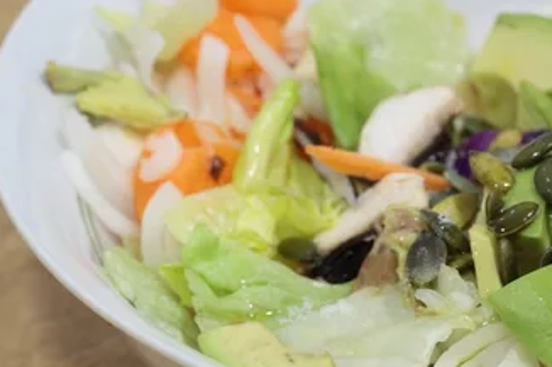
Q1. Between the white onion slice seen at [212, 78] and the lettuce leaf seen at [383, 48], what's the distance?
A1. 41 mm

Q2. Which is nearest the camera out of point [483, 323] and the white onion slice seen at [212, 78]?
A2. point [483, 323]

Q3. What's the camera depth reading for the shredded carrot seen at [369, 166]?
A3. 372 mm

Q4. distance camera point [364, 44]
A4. 403 mm

